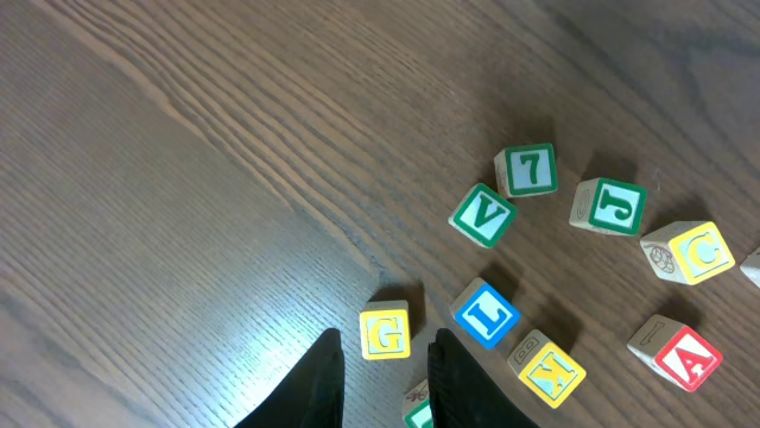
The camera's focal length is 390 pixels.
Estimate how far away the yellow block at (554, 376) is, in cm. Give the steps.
True size ≈ 3.1 cm
Opposite edges: (532, 357), (572, 392)
Size in the image = √((572 - 532)² + (392 - 357)²) = 53 px
Depth = focal length · true size / size in the image = 390 · 3.1 / 53 = 22.8 cm
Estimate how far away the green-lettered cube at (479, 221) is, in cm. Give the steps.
True size ≈ 3.2 cm
Opposite edges: (467, 237), (499, 195)
Size in the image = √((499 - 467)² + (237 - 195)²) = 53 px
Depth = focal length · true size / size in the image = 390 · 3.2 / 53 = 23.5 cm
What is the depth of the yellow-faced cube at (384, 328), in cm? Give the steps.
True size ≈ 3.4 cm
Opposite edges: (383, 302), (386, 358)
Size in the image = √((386 - 383)² + (358 - 302)²) = 56 px
Depth = focal length · true size / size in the image = 390 · 3.4 / 56 = 23.7 cm
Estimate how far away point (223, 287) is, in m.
0.280
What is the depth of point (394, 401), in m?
0.269
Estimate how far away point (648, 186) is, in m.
0.260
